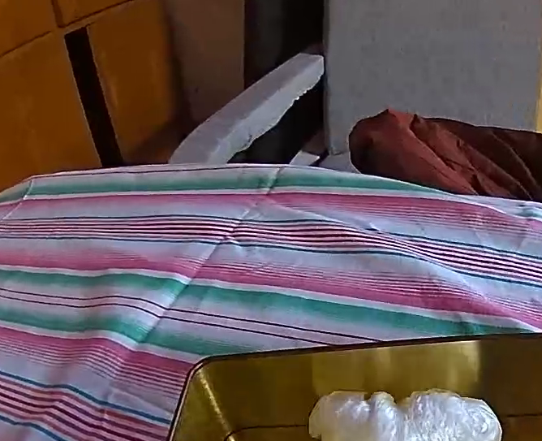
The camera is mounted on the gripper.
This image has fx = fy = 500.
Looking at this photo, what's the depth of point (45, 396)? Answer: 27.4 centimetres
From the camera's point of view, how much farther is point (134, 94) than point (515, 284)? Answer: 84.9 centimetres
Compute the depth of point (370, 361) in camera coordinates. Answer: 19.3 centimetres
How far does point (260, 178) sit from point (370, 361)? Answer: 26.6 centimetres
Is it more than 20 centimetres from the camera to point (260, 178)? Reply YES or NO. Answer: YES
How far into the scene is point (160, 346), counting from the camera? Answer: 29.0 centimetres
